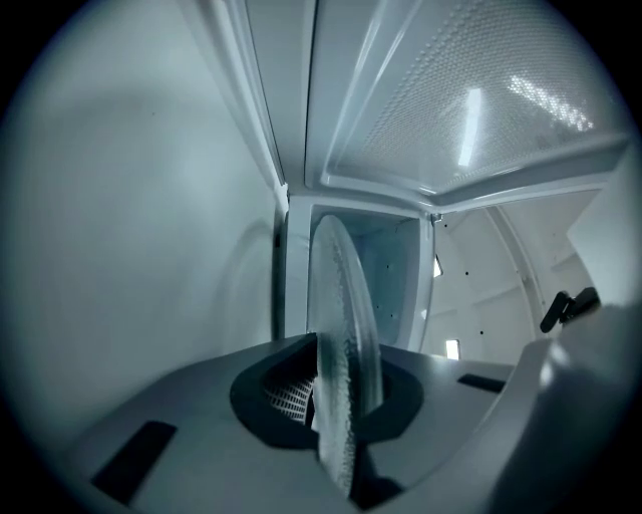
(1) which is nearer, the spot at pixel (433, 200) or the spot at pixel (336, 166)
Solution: The spot at pixel (336, 166)
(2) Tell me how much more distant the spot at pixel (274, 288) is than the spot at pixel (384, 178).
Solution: 59mm
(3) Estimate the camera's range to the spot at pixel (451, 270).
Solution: 2366mm
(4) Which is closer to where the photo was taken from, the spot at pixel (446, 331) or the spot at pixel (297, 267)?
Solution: The spot at pixel (297, 267)
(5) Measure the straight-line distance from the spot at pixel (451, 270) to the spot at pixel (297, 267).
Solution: 3351mm
